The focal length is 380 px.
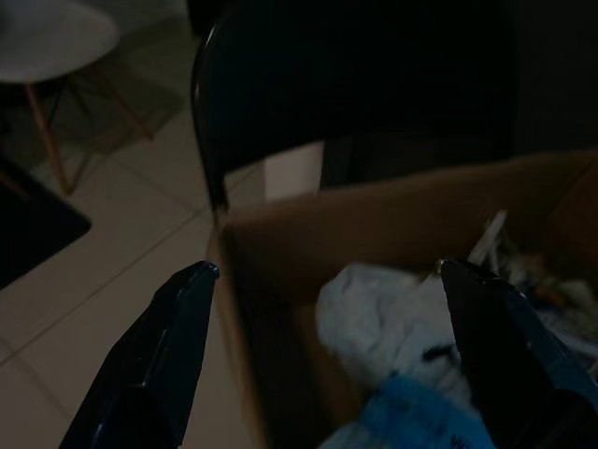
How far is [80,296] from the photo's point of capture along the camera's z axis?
3.020 feet

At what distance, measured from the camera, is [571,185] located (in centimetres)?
48.8

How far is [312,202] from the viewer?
1.252 feet

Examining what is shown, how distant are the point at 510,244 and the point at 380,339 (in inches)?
11.01

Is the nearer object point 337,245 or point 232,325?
point 232,325

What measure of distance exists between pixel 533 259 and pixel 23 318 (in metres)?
1.033

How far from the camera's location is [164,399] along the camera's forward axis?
7.2 centimetres

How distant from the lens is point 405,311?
404 mm

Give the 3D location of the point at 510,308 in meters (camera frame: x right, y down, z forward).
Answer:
(0.043, 0.017, 0.078)

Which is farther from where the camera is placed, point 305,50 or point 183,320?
point 305,50

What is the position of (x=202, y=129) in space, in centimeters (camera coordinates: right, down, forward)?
(-10.6, -10.0, 41.0)

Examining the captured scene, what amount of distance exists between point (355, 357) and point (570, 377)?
0.332m

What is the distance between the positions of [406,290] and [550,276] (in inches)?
8.56

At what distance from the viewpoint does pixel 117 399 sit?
0.209 ft

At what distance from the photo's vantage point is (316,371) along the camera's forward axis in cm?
43.6

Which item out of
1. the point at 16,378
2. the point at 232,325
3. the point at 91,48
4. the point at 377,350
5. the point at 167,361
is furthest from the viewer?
the point at 91,48

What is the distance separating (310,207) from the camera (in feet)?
1.248

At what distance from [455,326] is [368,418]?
0.921ft

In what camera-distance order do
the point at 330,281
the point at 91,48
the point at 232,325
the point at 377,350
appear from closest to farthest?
the point at 232,325 → the point at 377,350 → the point at 330,281 → the point at 91,48

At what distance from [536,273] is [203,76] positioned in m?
0.476

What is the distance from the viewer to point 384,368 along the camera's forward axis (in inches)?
14.51

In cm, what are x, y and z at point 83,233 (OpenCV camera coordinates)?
(-59.7, 2.8, 104.8)
